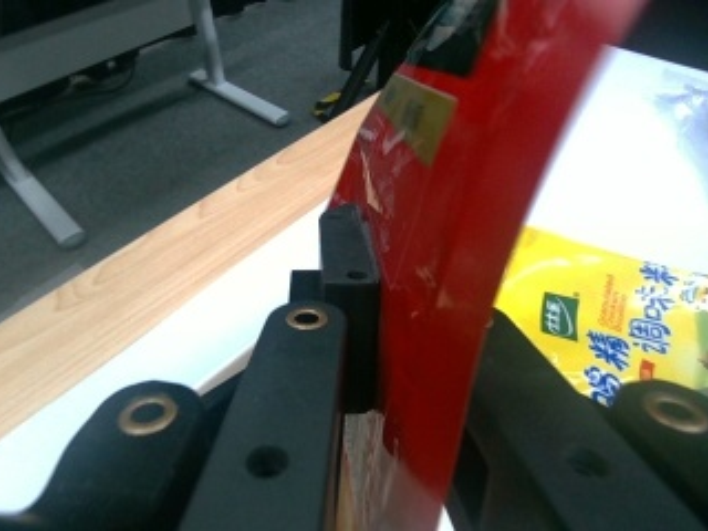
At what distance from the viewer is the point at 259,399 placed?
0.197 feet

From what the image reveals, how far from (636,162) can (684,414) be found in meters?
0.412

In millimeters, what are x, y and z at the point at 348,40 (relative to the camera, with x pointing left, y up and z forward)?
(19, 685, 1455)

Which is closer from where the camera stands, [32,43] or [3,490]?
[3,490]

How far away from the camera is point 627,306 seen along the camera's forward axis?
0.277 meters

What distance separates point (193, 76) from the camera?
1.781 meters

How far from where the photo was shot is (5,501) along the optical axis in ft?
0.712

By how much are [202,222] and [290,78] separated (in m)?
1.625

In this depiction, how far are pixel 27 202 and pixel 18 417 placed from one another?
129.6 centimetres

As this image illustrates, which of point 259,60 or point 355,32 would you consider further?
point 259,60

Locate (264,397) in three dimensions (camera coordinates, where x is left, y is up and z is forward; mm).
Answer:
(11, -17, 60)

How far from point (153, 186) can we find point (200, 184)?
0.138 meters

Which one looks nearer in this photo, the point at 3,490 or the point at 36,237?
the point at 3,490

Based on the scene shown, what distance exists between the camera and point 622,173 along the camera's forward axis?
1.316 feet

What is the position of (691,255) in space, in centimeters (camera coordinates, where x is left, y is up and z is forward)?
(-23.0, 0.7, 33.7)

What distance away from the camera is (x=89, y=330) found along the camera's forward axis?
0.985ft

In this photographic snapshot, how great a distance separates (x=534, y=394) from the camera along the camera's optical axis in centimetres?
6.4

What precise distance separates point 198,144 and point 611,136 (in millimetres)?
1360

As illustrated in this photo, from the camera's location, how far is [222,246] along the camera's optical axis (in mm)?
353

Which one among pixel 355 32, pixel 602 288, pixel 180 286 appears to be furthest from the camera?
pixel 355 32

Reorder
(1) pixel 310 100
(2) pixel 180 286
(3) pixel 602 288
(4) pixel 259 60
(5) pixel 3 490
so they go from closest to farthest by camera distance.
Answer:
(5) pixel 3 490, (3) pixel 602 288, (2) pixel 180 286, (1) pixel 310 100, (4) pixel 259 60

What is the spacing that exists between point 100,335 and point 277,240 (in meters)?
0.132

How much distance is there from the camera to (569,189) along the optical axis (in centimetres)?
38.5
